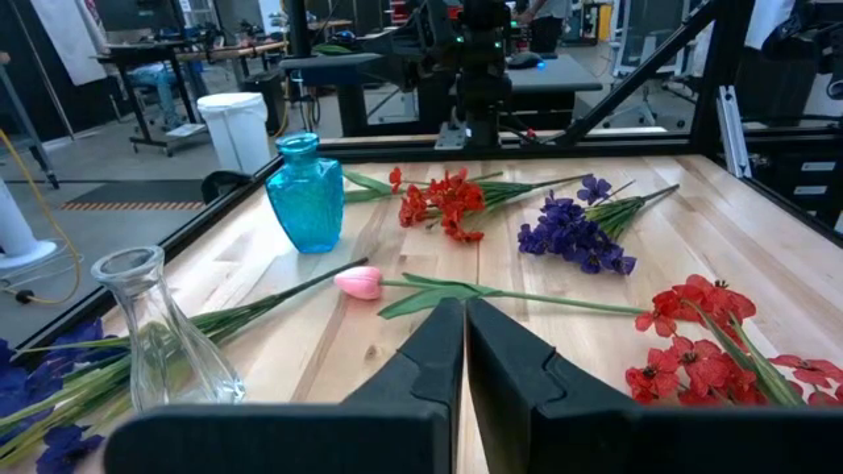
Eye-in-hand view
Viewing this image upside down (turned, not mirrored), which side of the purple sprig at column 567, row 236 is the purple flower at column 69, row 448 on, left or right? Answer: right
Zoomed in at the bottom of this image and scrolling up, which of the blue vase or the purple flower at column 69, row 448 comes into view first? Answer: the purple flower
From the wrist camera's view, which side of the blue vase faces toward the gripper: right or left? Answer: right
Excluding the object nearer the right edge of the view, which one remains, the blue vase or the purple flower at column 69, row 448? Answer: the purple flower
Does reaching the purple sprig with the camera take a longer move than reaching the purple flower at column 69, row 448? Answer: yes
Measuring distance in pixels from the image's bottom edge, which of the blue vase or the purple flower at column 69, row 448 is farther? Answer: the blue vase
